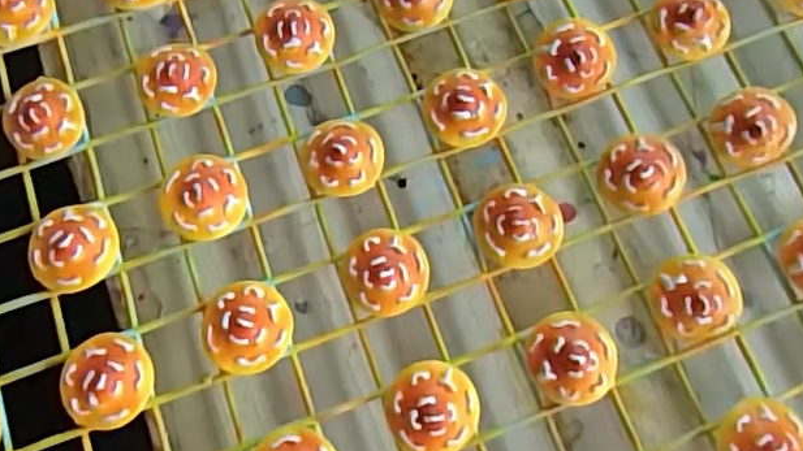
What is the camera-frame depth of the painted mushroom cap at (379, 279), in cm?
16.9
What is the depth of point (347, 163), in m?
0.17
